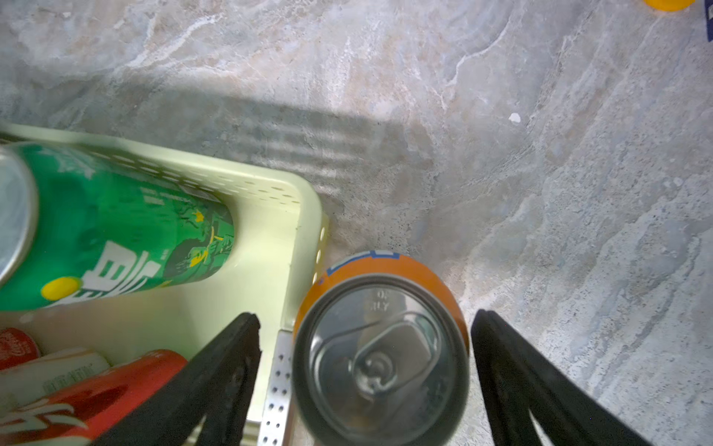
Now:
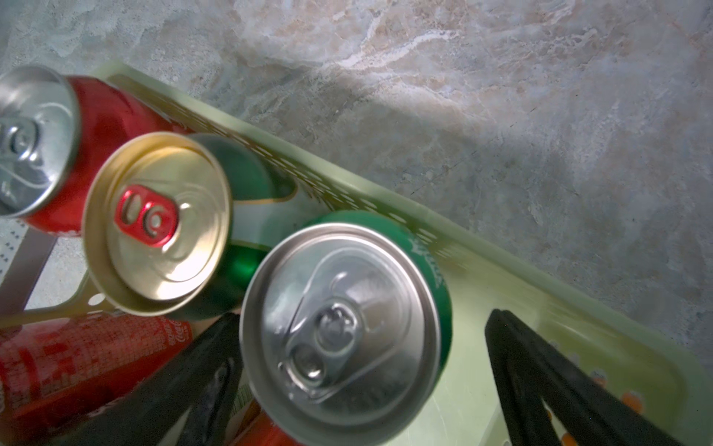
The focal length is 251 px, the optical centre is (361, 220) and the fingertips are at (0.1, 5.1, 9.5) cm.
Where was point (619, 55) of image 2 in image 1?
[342, 3]
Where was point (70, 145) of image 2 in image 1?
out of view
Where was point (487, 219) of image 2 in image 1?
[276, 157]
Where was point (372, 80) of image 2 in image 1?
[160, 71]
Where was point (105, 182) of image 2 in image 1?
out of view
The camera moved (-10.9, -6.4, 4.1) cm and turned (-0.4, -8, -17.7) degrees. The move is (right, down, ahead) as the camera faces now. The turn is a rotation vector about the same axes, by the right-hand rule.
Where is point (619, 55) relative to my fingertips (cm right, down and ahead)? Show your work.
Match in image 1: (342, 3)
Lens distortion: small
With the camera's turn undone = (342, 3) rotated by (0.4, 8, 17.7) degrees = (445, 6)
Shift in x = 445 − 619 = -174 px
Pixels from centre = 445 − 361 = 84 px
Depth = (focal length × move right − pixels from centre × move ahead) ÷ shift = (251 × (-10.9) − 84 × 4.1) ÷ (-174) = (-2735.9 − 344.4) ÷ (-174) = -3080.3 ÷ (-174) = 17.7 cm
Right of the camera ≈ 18.3 cm
Down from the camera ≈ -10.9 cm
From the fingertips = (right, down, depth) − fingertips = (18.3, -10.9, 17.7) − (0.1, 5.1, 9.5) = (18.2, -16.0, 8.2) cm
Between the fingers? no
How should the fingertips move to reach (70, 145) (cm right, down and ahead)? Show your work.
Match in image 1: out of view, so can't triangulate
Estimated depth ≈ 8.7 cm
Right of the camera ≈ -10.1 cm
Down from the camera ≈ -2.4 cm
From the fingertips = (right, down, depth) − fingertips = (-10.1, -2.4, 8.7) − (0.1, 5.1, 9.5) = (-10.2, -7.5, -0.8) cm
Between the fingers? no
